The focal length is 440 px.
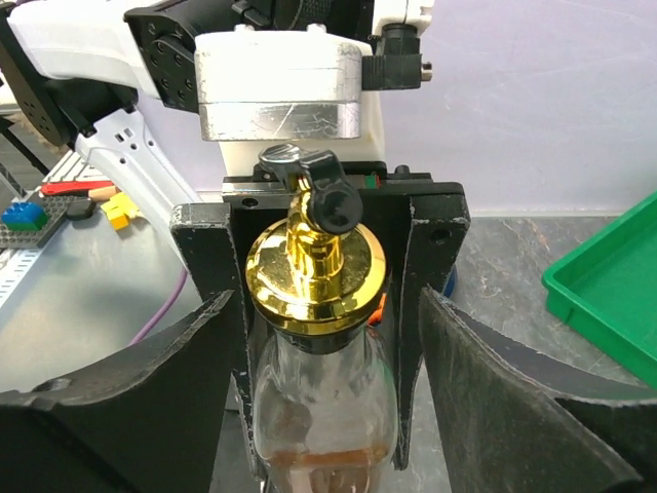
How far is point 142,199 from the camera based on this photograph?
1.437ft

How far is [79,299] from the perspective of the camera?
2.217 ft

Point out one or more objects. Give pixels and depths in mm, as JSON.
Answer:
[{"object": "bottle", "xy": [317, 411], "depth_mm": 142}]

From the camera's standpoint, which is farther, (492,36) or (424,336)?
(492,36)

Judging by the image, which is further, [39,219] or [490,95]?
[39,219]

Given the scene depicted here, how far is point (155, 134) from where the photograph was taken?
741 millimetres

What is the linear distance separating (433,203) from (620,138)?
66.1 cm

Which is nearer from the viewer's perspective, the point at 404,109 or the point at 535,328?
the point at 535,328

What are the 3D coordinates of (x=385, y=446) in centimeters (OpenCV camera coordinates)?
(2.1, 7.3, 16.2)

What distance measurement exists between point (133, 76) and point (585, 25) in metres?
0.55

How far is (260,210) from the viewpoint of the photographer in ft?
0.54

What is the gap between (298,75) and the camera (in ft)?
0.35

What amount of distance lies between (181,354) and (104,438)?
1.23 inches

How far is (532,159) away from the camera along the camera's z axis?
70.5cm

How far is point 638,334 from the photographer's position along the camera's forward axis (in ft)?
1.74

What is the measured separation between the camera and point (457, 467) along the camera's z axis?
10.4cm

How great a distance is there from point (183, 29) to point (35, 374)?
560 millimetres

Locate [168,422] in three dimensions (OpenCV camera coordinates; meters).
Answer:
(-0.031, 0.034, 0.087)
